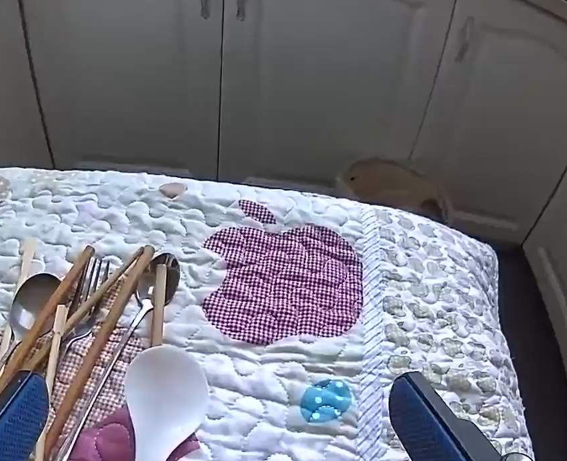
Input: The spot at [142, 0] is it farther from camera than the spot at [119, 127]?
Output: No.
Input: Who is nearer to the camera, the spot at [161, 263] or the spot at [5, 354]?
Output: Of the spot at [5, 354] and the spot at [161, 263], the one nearer the lens is the spot at [5, 354].
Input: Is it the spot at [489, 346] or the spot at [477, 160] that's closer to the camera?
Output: Between the spot at [489, 346] and the spot at [477, 160], the one more in the foreground is the spot at [489, 346].
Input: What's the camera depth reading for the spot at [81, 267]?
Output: From the viewpoint of this photo, the spot at [81, 267] is 27.0 cm away.
